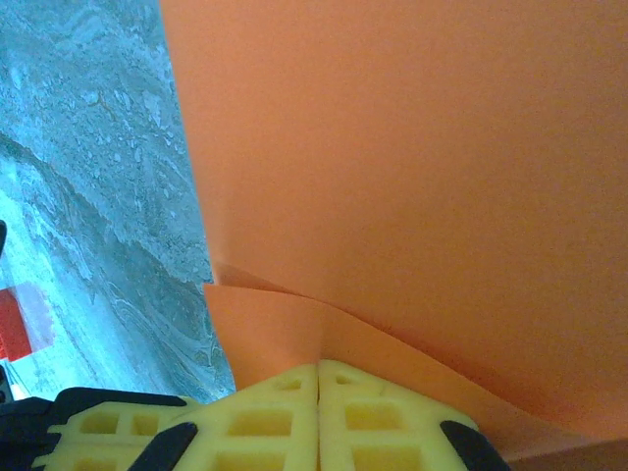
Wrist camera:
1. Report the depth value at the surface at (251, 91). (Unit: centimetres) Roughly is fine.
8cm
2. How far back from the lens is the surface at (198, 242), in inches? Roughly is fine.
5in
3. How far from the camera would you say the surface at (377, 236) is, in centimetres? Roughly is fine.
7cm
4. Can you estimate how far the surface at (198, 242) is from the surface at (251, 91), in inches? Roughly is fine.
2in
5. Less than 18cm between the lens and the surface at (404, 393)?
yep
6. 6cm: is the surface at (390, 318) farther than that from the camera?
yep
